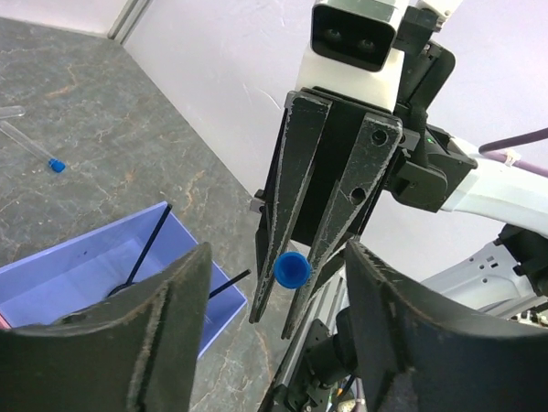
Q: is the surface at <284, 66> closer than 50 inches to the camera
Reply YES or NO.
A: YES
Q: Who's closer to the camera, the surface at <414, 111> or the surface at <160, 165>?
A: the surface at <414, 111>
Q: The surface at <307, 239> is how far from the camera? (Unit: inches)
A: 9.3 inches
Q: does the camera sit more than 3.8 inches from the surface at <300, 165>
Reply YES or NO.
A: YES
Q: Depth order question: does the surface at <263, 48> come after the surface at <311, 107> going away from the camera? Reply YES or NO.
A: YES
